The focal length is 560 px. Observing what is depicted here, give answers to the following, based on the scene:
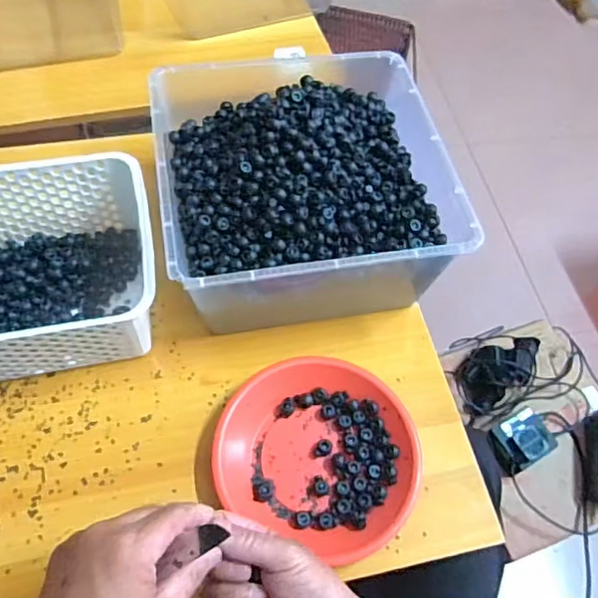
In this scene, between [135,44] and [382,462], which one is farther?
[135,44]

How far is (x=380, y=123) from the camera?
67.3cm

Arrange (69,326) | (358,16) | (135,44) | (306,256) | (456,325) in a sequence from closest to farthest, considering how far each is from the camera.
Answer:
(69,326), (306,256), (135,44), (358,16), (456,325)

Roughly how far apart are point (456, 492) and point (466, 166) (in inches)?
44.17

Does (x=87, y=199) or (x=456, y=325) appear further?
(x=456, y=325)

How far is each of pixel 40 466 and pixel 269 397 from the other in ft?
0.745

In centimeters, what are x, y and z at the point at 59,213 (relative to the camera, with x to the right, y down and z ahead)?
(-27.0, -9.7, 63.1)

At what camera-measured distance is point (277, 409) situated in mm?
573

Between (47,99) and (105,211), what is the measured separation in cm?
28.5

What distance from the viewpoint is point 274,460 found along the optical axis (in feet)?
1.804

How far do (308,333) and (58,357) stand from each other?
265mm

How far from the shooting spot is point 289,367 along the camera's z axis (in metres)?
0.580

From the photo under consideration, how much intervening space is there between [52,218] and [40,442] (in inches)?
9.81

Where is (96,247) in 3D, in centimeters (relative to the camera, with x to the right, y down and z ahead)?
(-23.6, -6.0, 65.0)

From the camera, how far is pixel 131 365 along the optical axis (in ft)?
1.935

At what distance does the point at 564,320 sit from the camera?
4.025ft

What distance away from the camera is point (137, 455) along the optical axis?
0.545 m

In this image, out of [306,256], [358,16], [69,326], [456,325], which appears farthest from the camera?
[456,325]

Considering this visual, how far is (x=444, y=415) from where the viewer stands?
579mm

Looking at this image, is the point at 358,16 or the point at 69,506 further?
the point at 358,16

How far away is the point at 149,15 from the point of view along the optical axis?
1.024 metres

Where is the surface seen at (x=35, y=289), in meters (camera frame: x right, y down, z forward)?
(-0.287, -0.011, 0.610)

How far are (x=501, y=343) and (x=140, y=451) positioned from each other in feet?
2.020
